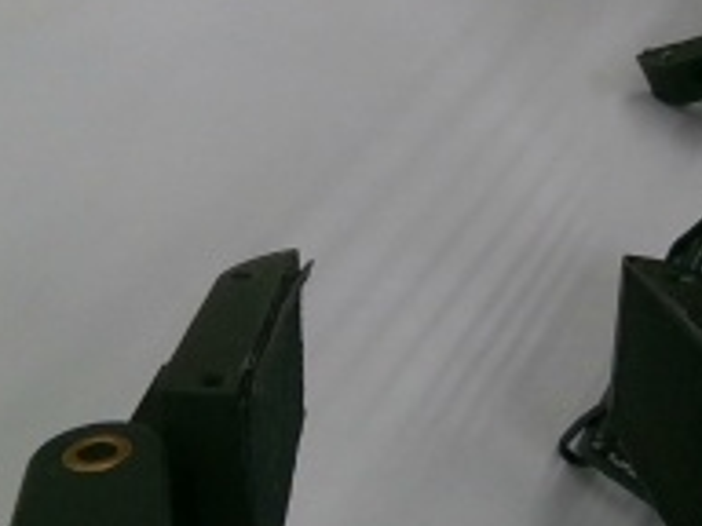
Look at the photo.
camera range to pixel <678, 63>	25.9 centimetres
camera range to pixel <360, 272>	23.5 centimetres
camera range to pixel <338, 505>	20.8 centimetres
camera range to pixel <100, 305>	21.9 centimetres
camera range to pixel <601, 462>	21.8 centimetres
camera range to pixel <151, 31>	25.6 centimetres
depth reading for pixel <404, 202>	24.7 centimetres
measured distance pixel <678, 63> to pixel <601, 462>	13.4 centimetres
